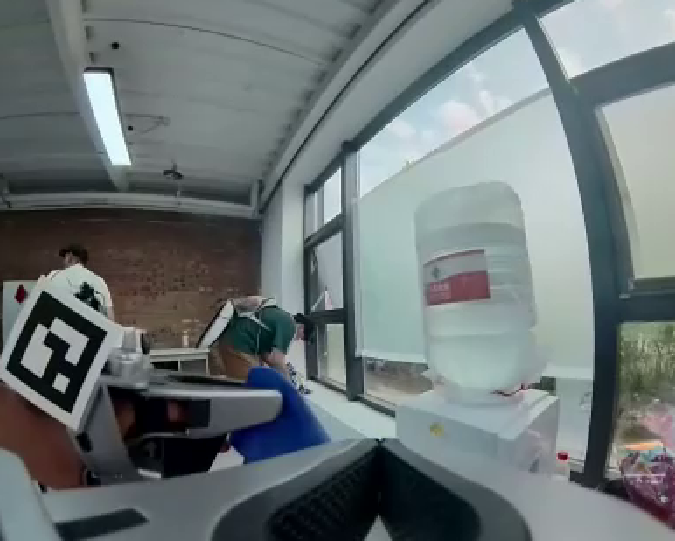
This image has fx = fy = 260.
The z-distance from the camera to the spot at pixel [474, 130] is 1.22 m.
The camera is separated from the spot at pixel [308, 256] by 2.98 m.
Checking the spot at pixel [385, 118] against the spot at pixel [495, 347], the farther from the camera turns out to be the spot at pixel [385, 118].
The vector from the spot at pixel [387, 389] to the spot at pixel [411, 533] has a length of 1.89 m.
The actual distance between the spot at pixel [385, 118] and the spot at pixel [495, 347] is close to 2.02 m.
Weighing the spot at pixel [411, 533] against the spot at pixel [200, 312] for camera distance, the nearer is the spot at pixel [411, 533].
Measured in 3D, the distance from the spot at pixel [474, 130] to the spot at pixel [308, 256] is 2.12 m.
